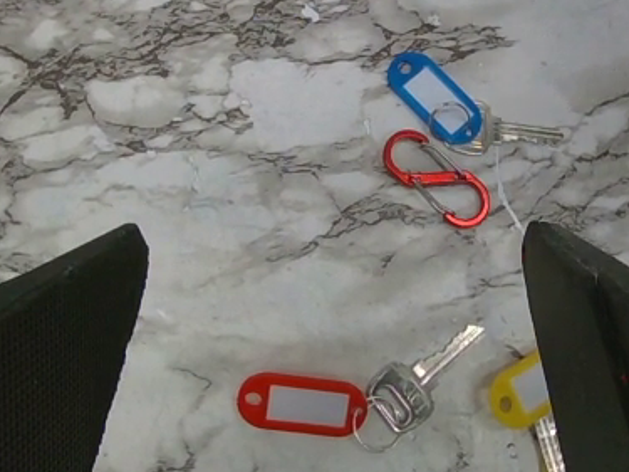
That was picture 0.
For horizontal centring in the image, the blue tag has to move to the left.
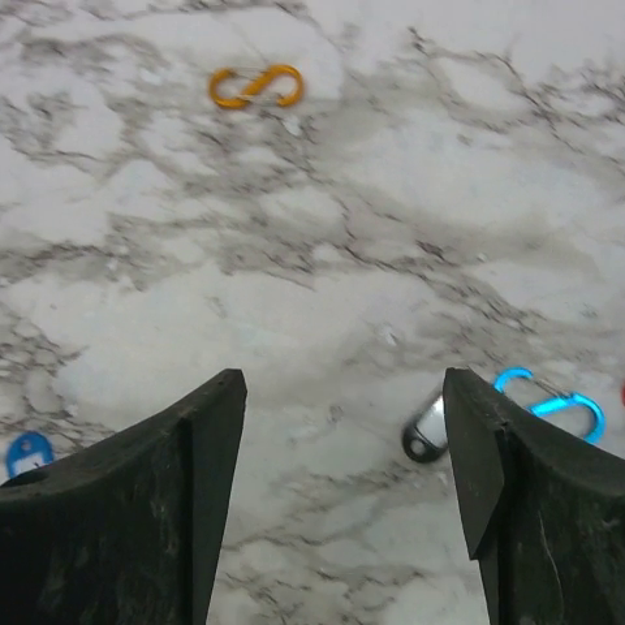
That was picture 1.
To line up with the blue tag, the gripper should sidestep left.
